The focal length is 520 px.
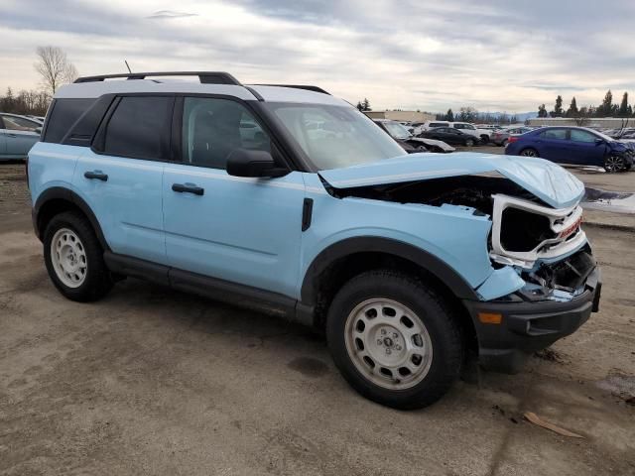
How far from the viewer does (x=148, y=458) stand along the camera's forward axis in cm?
254

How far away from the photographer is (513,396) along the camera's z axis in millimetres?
3180

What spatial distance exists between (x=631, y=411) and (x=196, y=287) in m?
2.85

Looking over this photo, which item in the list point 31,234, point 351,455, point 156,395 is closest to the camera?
point 351,455

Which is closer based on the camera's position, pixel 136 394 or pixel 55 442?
pixel 55 442

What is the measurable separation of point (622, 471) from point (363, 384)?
1.34m

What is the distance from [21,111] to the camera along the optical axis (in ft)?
160

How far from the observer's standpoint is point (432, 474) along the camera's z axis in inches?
96.9

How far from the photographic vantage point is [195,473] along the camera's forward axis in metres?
2.45

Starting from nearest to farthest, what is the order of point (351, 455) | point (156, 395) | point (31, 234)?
point (351, 455)
point (156, 395)
point (31, 234)

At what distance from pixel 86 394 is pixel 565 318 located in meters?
2.73

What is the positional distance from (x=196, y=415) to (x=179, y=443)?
0.27 metres

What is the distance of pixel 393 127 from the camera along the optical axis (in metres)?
17.7

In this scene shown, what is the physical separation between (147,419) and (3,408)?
854 mm

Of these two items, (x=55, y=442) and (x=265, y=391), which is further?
(x=265, y=391)

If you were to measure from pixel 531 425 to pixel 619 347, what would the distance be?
4.78ft

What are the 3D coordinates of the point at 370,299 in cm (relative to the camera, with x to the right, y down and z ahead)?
(30, 35, 293)

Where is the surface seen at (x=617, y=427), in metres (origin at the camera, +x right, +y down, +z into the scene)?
(1.64, 1.04, 2.85)

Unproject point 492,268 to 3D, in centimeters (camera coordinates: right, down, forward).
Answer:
(88, 15, 261)

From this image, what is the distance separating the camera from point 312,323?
3236mm

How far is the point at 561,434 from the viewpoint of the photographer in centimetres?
278

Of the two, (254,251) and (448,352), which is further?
(254,251)

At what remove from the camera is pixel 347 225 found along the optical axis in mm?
2963
